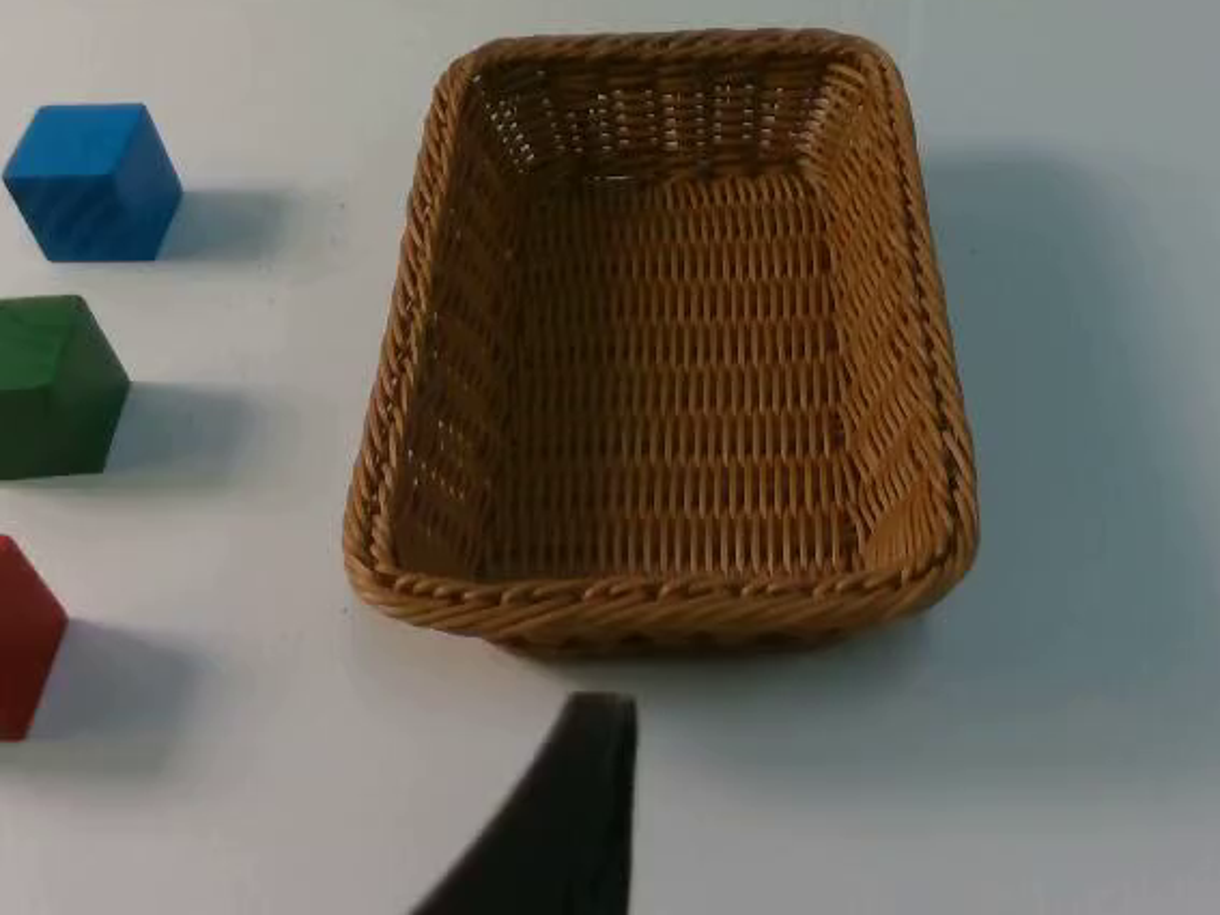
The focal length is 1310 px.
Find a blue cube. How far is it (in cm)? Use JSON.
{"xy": [93, 179], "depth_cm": 56.7}
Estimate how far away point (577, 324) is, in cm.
55.6
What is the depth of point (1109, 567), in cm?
47.0
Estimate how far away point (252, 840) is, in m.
0.42
